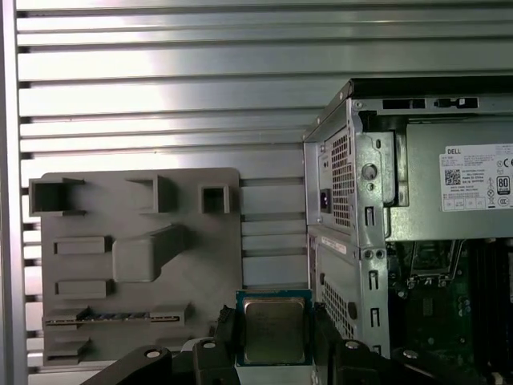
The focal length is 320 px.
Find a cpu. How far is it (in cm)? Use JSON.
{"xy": [274, 329], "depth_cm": 15.0}
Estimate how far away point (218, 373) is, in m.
0.09
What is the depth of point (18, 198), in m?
0.35
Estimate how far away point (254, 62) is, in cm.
36.1
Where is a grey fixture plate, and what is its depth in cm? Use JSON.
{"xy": [137, 265], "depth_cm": 20.9}
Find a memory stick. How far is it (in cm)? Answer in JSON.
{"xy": [113, 317], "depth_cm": 33.4}
